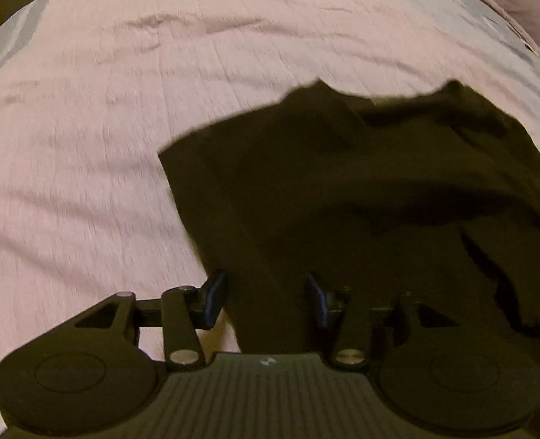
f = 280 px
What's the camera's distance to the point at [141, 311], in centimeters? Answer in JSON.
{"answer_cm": 8.2}

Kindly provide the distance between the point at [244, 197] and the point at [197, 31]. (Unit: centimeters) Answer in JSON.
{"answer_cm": 16.3}

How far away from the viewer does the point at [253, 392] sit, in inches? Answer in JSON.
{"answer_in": 1.8}

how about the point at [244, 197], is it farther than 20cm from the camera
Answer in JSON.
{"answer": false}

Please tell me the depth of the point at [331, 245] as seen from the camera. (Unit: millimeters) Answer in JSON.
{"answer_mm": 139}

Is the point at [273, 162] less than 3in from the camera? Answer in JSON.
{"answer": false}

